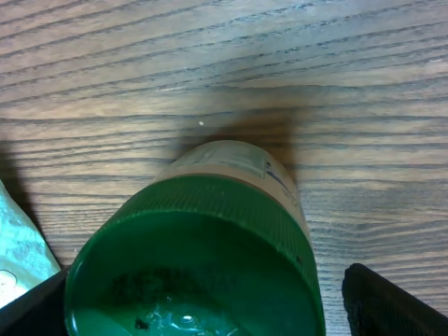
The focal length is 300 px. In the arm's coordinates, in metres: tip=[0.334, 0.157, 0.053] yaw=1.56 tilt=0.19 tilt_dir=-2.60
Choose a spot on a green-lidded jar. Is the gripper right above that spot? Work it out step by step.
Green-lidded jar: at (195, 266)
Where the gripper would land: (240, 204)
Offset right in the picture ≈ -0.004 m
Offset up in the picture ≈ 0.020 m, ignoring height (the point only appears below the landing spot because of the viewpoint)
Picture right, in the arm's axes = (cos(yaw), sin(yaw)) = (cos(1.56), sin(1.56)) = (0.011, 1.000)
Picture up, in the arm's axes = (-sin(yaw), cos(yaw)) = (-1.000, 0.011)
Move = offset right * picture right + offset up * picture up = -0.004 * (0.011, 1.000) + 0.020 * (-1.000, 0.011) = (-0.020, -0.004) m
Target = tip + move = (0.334, 0.157) + (-0.020, -0.004) = (0.314, 0.153) m
Length of the move = sqrt((-0.020)^2 + (-0.004)^2) = 0.02040 m
Lined up (within 0.02 m)? 0.02040 >= 0.02, so no
